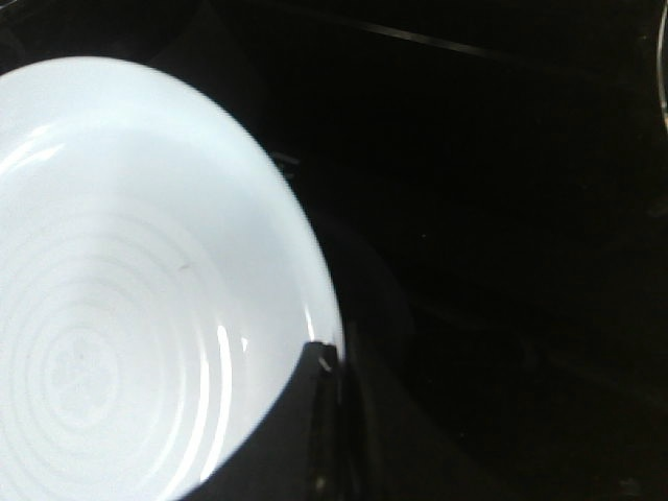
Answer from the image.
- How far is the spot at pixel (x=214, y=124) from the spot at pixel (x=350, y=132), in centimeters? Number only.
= 7.4
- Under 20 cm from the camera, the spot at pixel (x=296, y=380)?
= Yes
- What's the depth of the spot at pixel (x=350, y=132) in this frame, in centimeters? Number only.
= 20.1
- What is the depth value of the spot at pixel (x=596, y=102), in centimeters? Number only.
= 17.9
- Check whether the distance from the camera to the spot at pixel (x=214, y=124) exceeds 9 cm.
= Yes
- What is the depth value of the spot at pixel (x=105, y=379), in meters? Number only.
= 0.142
